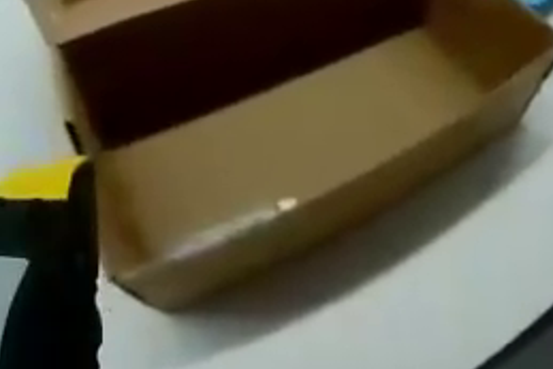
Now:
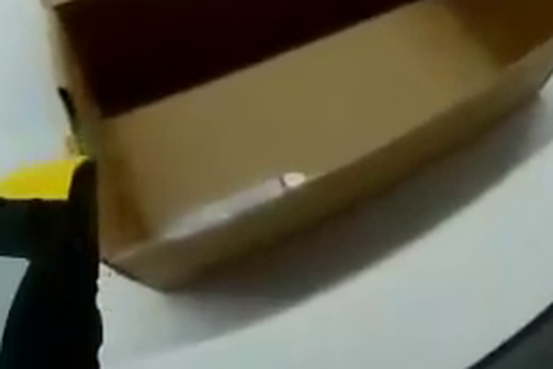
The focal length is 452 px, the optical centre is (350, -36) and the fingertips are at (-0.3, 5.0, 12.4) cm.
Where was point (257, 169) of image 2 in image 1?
[255, 196]
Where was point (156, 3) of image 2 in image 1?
[156, 40]
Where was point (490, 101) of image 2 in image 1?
[472, 126]
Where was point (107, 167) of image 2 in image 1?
[109, 193]
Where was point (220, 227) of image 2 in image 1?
[219, 247]
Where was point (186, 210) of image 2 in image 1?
[188, 233]
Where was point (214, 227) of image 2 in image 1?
[213, 247]
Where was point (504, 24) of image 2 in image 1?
[485, 53]
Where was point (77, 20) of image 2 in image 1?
[80, 58]
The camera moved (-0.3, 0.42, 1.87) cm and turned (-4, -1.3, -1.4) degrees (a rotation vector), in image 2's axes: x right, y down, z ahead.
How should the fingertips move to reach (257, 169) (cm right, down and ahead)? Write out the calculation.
In image 1: (255, 196)
Lens distortion: too large to triangulate
Depth by eye: about 25.0 cm
Right of the camera: about -5.6 cm
Down from the camera: about 12.5 cm
From the fingertips = (right, down, depth) - fingertips = (-5.6, 12.5, 25.0) - (-0.3, 5.0, 12.4) = (-5.3, 7.5, 12.6) cm
Would closing now pinch that exact spot? no
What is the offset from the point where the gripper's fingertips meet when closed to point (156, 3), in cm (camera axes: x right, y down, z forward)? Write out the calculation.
In image 1: (156, 40)
Lens distortion: too large to triangulate
Depth by eye: about 26.1 cm
Right of the camera: about -12.0 cm
Down from the camera: about 2.4 cm
From the fingertips = (right, down, depth) - fingertips = (-12.0, 2.4, 26.1) - (-0.3, 5.0, 12.4) = (-11.7, -2.6, 13.7) cm
Would closing now pinch that exact spot? no
